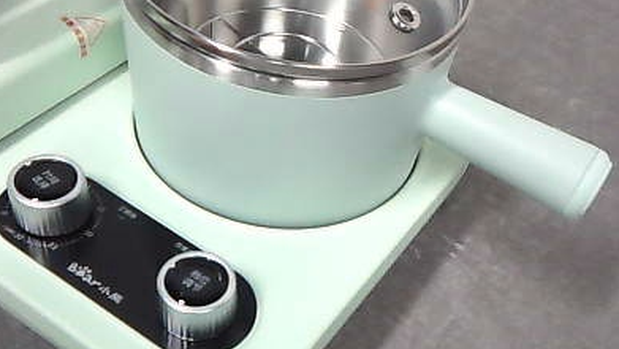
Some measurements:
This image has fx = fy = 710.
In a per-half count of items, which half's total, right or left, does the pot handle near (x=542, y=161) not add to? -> left
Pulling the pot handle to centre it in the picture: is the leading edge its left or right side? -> left
